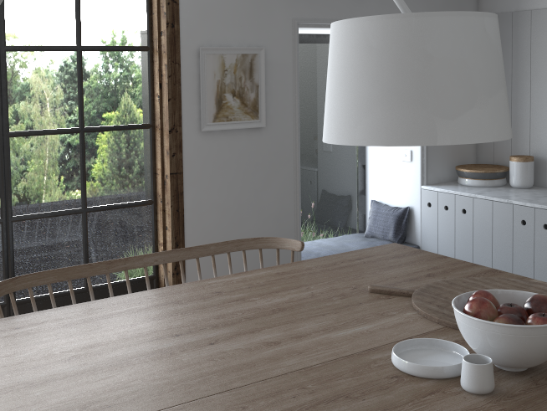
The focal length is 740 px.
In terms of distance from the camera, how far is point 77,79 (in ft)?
12.6

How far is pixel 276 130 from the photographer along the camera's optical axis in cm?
443

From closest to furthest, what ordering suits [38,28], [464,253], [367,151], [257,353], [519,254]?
1. [257,353]
2. [38,28]
3. [519,254]
4. [464,253]
5. [367,151]

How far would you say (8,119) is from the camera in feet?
12.1

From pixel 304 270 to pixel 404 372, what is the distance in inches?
41.7

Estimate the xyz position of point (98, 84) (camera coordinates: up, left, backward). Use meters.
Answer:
(0.65, 0.94, -3.91)

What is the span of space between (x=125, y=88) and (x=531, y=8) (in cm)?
281

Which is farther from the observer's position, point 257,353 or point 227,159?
point 227,159

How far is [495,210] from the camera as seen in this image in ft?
15.4

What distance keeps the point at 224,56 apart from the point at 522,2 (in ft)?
7.28

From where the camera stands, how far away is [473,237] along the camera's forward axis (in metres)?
4.86

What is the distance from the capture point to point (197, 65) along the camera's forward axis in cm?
407

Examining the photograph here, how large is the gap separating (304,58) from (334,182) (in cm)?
95

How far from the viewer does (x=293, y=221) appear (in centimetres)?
460

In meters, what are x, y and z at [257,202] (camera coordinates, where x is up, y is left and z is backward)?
(0.02, 0.10, -4.43)

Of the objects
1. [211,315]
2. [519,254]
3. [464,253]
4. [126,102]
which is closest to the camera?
[211,315]

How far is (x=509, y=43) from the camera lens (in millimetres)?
5098

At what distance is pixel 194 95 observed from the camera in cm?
409

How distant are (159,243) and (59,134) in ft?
2.79

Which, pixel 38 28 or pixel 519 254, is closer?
pixel 38 28

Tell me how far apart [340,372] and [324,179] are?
346cm

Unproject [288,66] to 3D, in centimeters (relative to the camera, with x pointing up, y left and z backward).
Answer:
(84, -9, -442)

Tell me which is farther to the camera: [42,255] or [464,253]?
[464,253]
